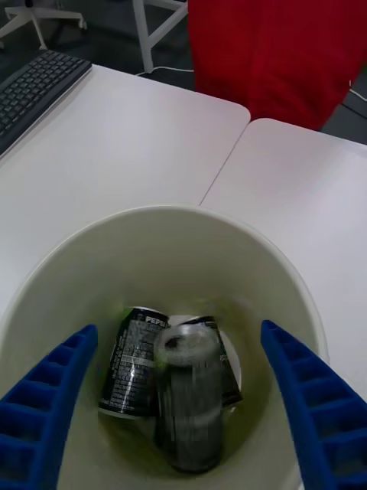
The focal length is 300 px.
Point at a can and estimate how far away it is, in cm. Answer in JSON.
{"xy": [129, 385], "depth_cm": 28.4}
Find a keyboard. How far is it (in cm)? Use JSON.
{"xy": [26, 96], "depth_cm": 66.3}
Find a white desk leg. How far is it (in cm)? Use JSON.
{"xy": [139, 11], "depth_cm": 175.7}
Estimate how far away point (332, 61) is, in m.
0.546
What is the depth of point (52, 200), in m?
0.544
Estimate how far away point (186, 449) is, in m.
0.249
